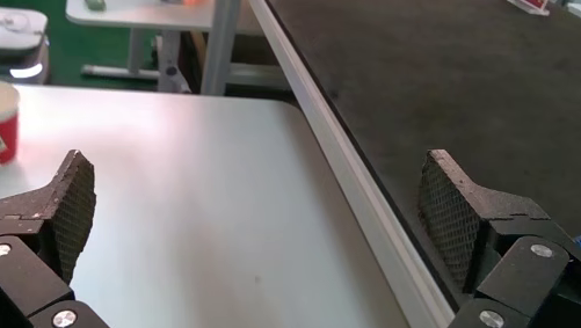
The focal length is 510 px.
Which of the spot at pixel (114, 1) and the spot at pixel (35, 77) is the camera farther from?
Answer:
The spot at pixel (35, 77).
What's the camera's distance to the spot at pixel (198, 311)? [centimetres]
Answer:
It's 57 centimetres away.
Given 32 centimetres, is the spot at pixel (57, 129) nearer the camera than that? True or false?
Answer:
False
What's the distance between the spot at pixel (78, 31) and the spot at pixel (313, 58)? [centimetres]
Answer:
Just about 251 centimetres.
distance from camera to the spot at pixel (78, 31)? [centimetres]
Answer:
Approximately 273 centimetres.
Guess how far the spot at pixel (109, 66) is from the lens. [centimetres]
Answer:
Its depth is about 246 centimetres.
